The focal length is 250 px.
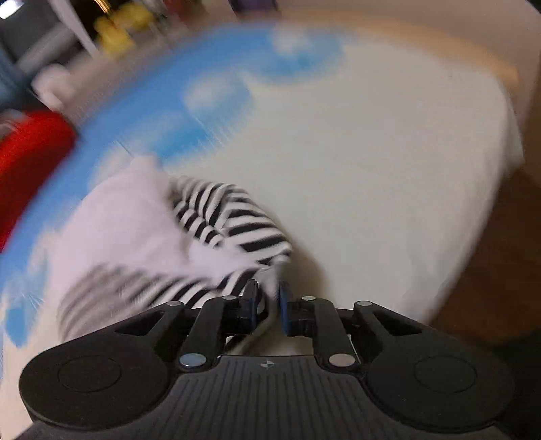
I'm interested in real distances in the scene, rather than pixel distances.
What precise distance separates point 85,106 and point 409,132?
4.655ft

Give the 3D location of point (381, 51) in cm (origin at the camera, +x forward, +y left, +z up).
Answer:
(44.0, -26.2, 41.2)

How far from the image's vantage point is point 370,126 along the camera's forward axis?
1.056 ft

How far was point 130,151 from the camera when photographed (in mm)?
524

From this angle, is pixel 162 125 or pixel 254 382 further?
pixel 162 125

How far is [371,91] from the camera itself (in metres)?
0.366

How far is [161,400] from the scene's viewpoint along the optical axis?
0.134 feet

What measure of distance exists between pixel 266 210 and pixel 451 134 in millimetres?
289

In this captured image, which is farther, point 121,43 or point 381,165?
point 121,43

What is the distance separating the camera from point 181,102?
57.5cm

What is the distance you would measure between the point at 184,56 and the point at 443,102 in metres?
1.057

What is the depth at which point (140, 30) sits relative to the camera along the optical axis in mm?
934

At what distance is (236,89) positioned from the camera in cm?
51.1

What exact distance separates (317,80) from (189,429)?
0.528 m

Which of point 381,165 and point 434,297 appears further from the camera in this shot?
point 381,165

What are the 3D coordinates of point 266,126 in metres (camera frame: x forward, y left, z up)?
(0.388, 0.005, 0.165)

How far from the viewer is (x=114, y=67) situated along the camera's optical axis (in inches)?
36.63
